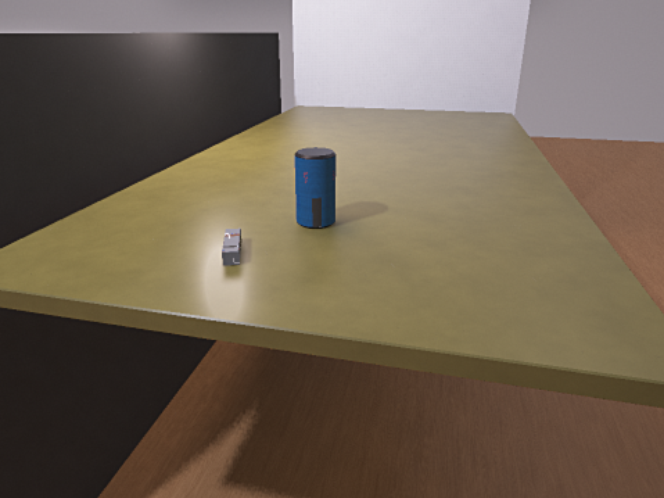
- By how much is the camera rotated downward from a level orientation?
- 25 degrees
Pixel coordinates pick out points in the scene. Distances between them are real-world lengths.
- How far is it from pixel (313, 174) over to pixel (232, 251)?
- 182mm
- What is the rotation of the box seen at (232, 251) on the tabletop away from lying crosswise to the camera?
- 82 degrees
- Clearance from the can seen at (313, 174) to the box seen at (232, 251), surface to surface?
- 103mm
